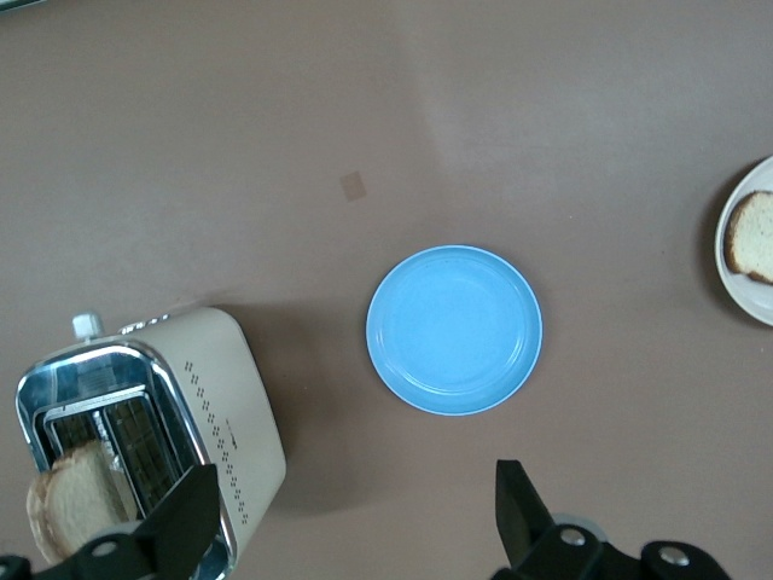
The toaster at 236,399: how far in front of the fingers, along the direction the hand points?
A) 70 centimeters B) 32 centimeters
Answer:
B)
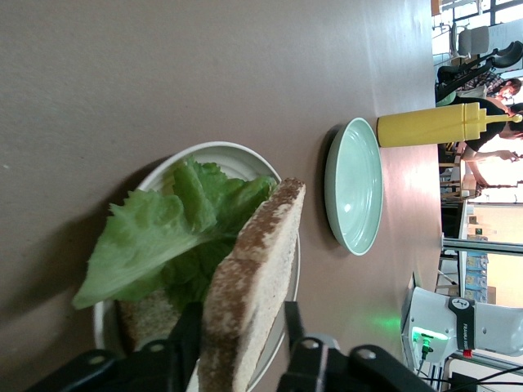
The plate at 221,151: how far in front of the fingers, along the direction the hand points?
A) 9 centimeters B) 2 centimeters C) 3 centimeters D) 5 centimeters
Answer:
A)
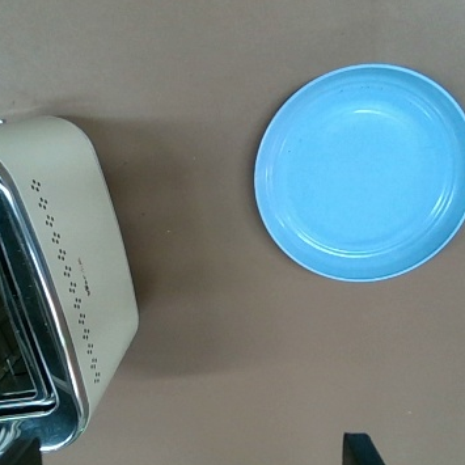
The toaster at 74,263: how far in front of the fingers, along the direction the hand points?
A) 5 centimeters B) 14 centimeters C) 9 centimeters D) 23 centimeters
Answer:
D)
